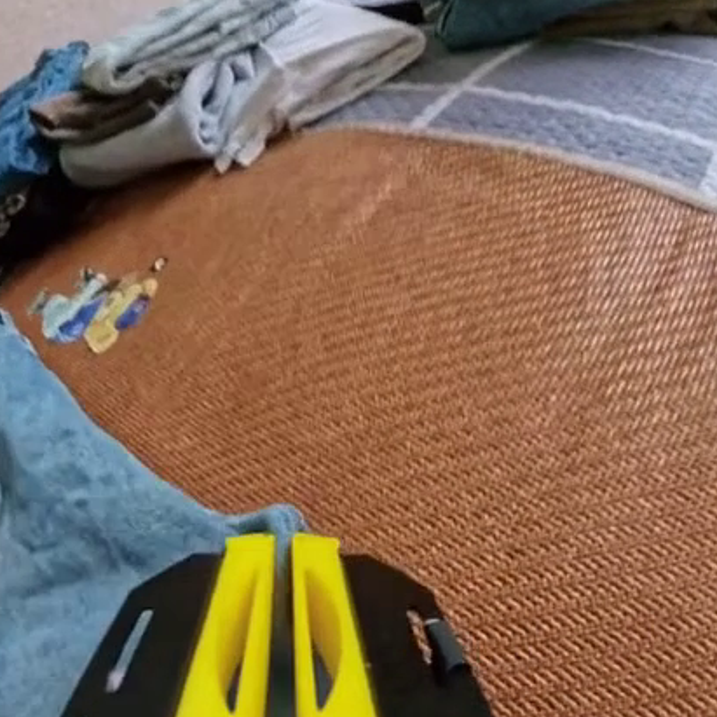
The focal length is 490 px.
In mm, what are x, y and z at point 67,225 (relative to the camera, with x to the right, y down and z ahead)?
(-426, -235, 696)

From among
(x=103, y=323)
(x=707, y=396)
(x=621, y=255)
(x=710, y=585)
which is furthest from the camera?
(x=103, y=323)

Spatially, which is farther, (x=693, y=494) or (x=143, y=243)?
(x=143, y=243)

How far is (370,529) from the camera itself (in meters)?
0.258

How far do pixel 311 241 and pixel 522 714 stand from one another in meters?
0.381

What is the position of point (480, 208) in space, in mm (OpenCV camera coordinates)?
(95, -122, 396)

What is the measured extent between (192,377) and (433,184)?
0.847 ft

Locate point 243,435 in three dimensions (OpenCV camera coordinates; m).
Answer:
(-0.077, 0.049, 0.327)

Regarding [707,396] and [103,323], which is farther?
[103,323]

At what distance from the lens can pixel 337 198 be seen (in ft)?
1.522

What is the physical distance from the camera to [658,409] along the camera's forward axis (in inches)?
10.07

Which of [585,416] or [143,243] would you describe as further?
[143,243]

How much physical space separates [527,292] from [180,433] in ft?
0.855

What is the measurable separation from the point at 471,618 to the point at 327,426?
0.488 feet

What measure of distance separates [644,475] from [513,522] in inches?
2.99

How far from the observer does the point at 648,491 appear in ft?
0.752

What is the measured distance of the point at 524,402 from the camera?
0.282 meters

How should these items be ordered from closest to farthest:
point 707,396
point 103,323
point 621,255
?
point 707,396 < point 621,255 < point 103,323

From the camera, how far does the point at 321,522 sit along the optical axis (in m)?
0.268

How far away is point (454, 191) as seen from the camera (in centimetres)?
42.0

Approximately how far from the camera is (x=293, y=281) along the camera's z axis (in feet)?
1.342

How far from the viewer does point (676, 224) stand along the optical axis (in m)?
0.338

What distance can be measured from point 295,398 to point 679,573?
251 mm
